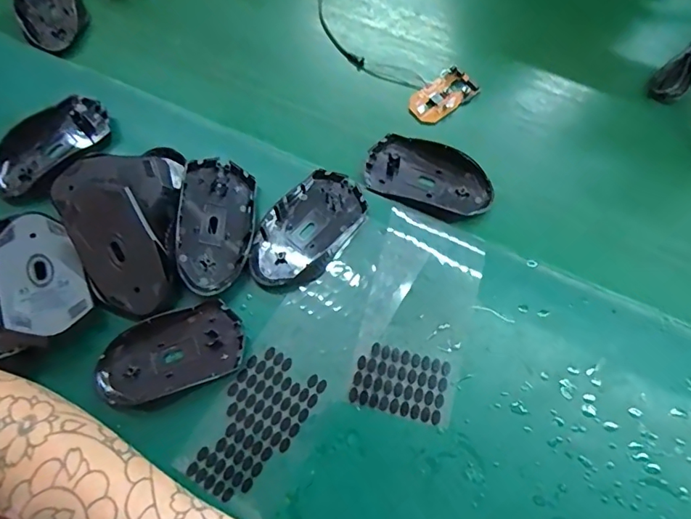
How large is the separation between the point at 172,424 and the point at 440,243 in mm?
253

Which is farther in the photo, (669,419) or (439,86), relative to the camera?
(439,86)

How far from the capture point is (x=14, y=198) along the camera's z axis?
42.4cm

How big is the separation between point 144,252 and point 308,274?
12.9 centimetres

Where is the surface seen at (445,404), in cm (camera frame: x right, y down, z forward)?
(7.6, 11.0, 36.2)

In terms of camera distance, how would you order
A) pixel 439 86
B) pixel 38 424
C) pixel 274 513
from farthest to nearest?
1. pixel 439 86
2. pixel 274 513
3. pixel 38 424

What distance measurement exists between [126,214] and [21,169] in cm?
15.1

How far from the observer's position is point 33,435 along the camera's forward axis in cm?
30.3

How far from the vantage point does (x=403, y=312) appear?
38.3cm

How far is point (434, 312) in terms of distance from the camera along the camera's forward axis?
38.2 centimetres

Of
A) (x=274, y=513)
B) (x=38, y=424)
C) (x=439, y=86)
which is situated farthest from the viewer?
(x=439, y=86)

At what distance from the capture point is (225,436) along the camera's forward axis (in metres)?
0.356

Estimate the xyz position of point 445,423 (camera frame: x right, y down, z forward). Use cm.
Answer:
(7.5, 12.3, 35.7)

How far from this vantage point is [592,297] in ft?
1.265

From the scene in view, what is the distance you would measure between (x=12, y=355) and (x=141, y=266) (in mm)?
114

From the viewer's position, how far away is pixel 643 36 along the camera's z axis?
0.599m

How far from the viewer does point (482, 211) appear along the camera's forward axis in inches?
16.44

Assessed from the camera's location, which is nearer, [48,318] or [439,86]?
[48,318]

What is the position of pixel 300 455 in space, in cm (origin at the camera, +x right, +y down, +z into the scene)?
(-3.4, 14.5, 35.3)

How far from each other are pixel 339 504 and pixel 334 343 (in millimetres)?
115

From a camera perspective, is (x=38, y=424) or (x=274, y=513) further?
(x=274, y=513)

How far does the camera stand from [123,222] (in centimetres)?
36.6

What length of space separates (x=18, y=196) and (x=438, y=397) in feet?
1.317
